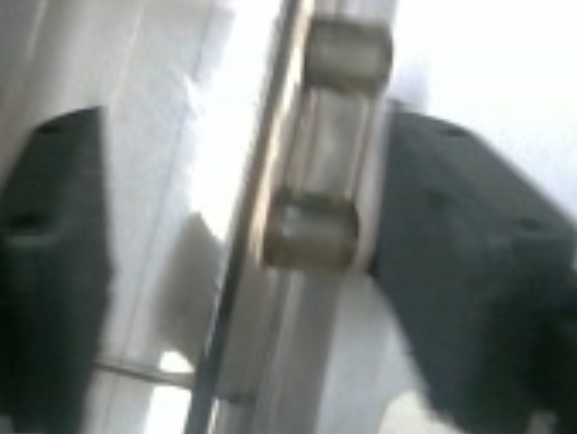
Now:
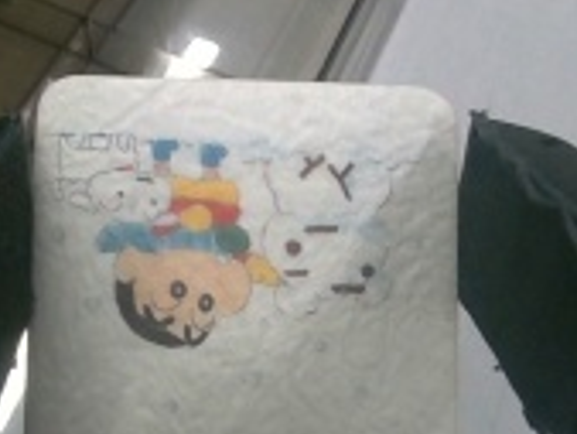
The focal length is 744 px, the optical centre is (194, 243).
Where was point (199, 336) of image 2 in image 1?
out of view
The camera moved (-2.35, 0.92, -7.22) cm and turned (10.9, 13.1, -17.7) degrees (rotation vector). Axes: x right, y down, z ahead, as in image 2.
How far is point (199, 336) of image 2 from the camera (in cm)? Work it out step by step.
In image 1: out of view, so can't triangulate
Depth by eye: about 8.9 cm
